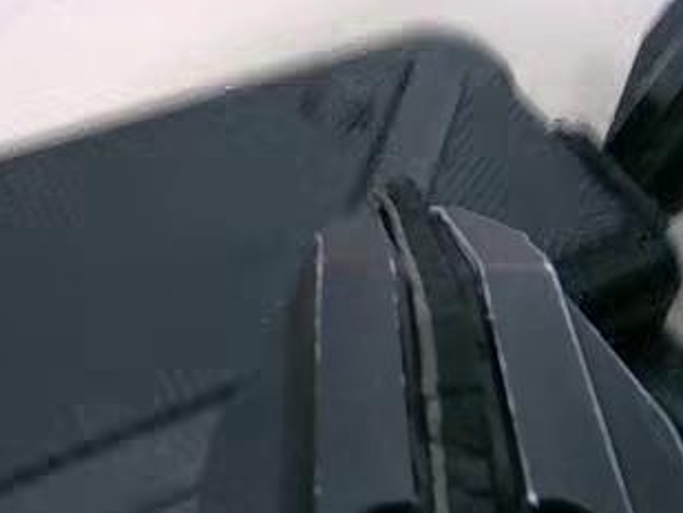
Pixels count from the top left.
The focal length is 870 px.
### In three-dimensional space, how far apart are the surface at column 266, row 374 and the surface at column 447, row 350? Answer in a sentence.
From the surface at column 266, row 374 to the surface at column 447, row 350 it is 1.4 cm.

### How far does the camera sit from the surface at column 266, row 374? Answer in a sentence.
From the viewpoint of this photo, the surface at column 266, row 374 is 6.6 cm away.

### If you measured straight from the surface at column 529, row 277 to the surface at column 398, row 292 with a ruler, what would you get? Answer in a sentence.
The distance separating the surface at column 529, row 277 and the surface at column 398, row 292 is roughly 1.1 cm.

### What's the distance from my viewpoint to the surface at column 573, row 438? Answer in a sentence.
The surface at column 573, row 438 lies at roughly 6.0 cm from the camera.

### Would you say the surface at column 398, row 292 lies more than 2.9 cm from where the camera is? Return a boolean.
True

